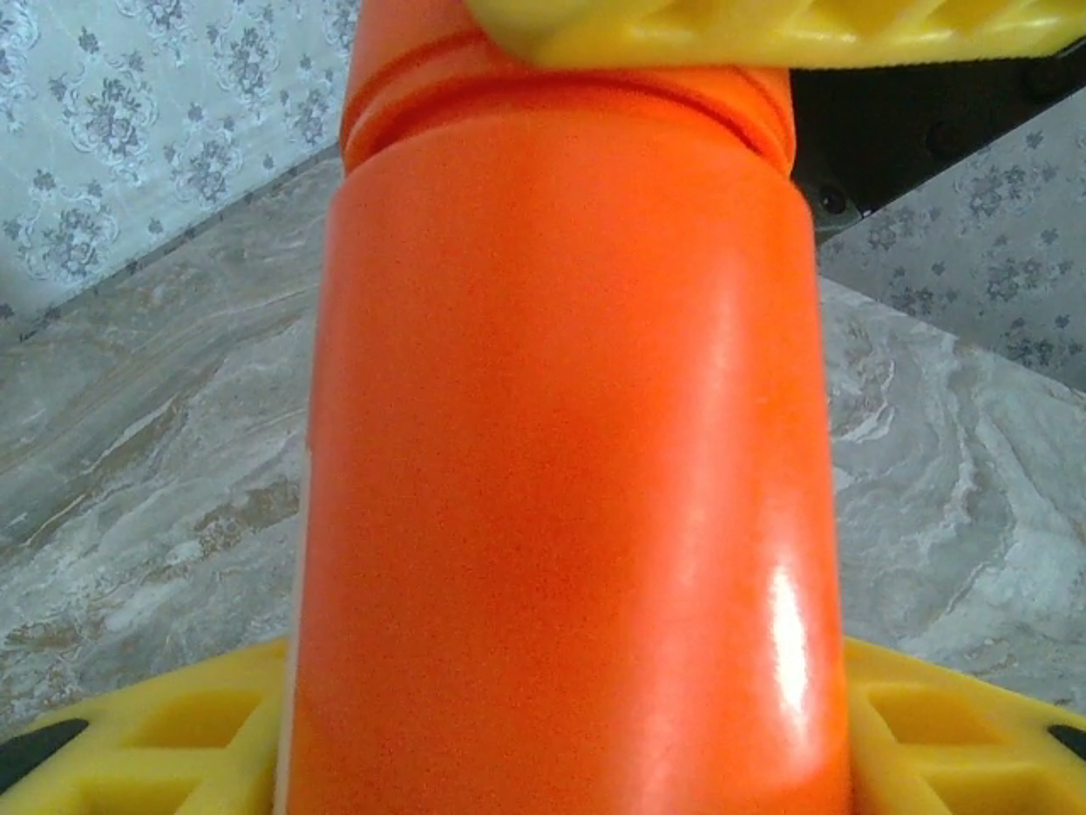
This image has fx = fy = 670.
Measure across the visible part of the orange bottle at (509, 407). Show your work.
True span ~ 4.8 cm
Endpoints: (313, 407), (823, 407)
Apparent span = 823 - 313 = 510 px
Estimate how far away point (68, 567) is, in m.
0.338
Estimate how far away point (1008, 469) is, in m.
0.491
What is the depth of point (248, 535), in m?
0.365
